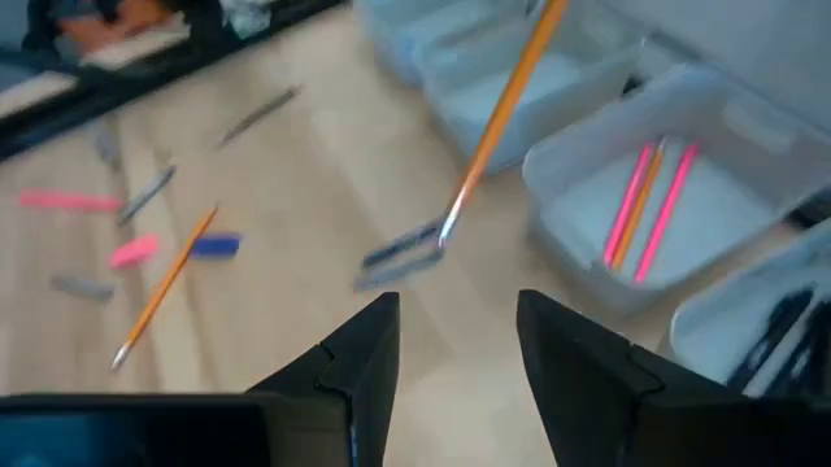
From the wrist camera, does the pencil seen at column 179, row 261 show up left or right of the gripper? From the hand's current position, the pencil seen at column 179, row 261 is to the left.
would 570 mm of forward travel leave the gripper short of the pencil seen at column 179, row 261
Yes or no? No
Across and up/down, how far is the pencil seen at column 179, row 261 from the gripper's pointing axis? The sideways and vertical offset from the gripper's axis to the pencil seen at column 179, row 261 is 257 mm to the left and 121 mm down.
